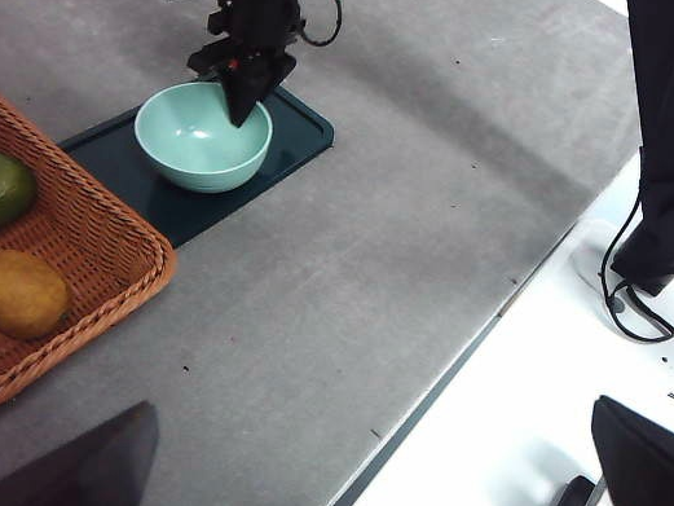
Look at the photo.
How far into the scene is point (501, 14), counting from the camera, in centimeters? 89.4
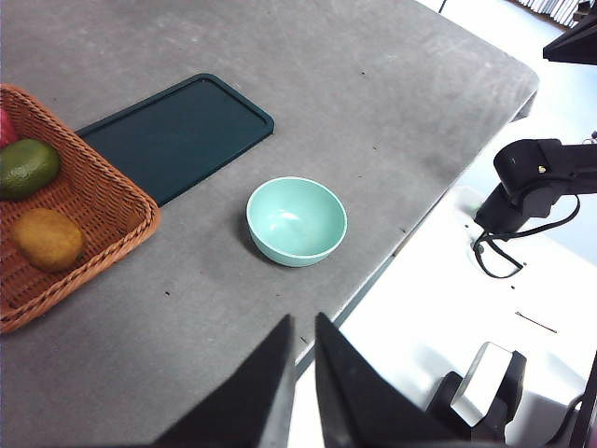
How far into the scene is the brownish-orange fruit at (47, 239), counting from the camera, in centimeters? 41.6
